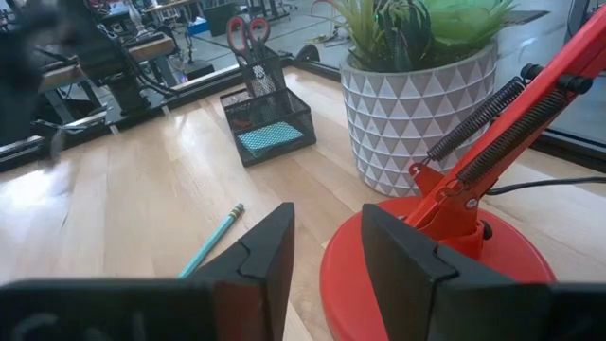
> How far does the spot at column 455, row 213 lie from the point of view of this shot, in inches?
6.8in
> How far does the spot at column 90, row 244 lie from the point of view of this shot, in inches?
13.1in
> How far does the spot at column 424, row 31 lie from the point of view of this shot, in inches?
8.5in
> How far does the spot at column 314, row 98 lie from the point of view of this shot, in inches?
21.4in
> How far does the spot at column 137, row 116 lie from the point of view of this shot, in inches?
24.2in
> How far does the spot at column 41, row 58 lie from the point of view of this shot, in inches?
11.7in
